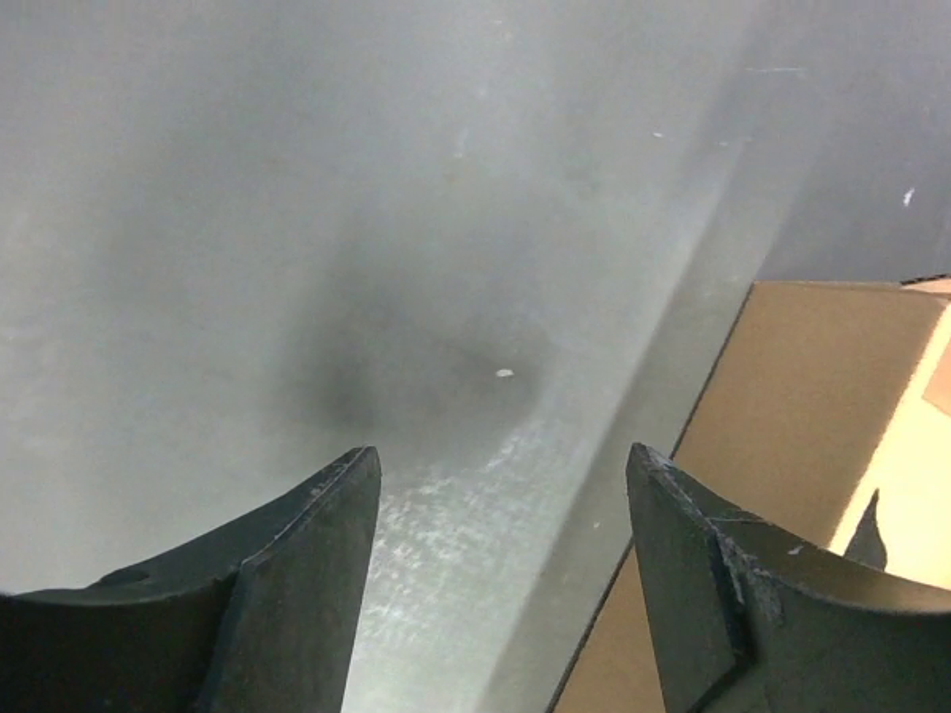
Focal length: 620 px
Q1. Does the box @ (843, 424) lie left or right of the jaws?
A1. Right, judging by the image.

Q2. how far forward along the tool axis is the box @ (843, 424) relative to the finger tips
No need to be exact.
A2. Estimated 0.01 m.

